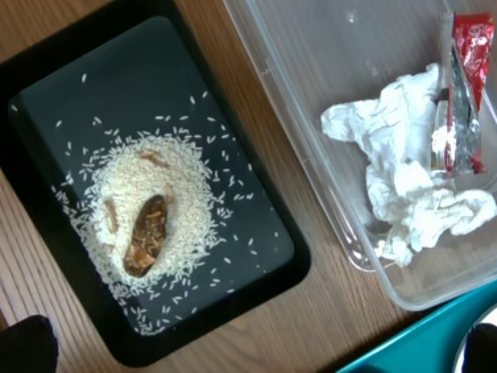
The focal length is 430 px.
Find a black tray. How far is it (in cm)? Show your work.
Location: (127, 48)
Opposite edges: (57, 33), (219, 325)
Size in pixels = sqrt((219 - 57)**2 + (325 - 33)**2) = 334 px
Physical size ~ 28.1 cm
Depth = focal length * physical size / size in pixels = 430 * 28.1 / 334 = 36.2 cm
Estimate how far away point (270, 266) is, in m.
0.390
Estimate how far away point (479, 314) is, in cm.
39.9
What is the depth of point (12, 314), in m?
0.384
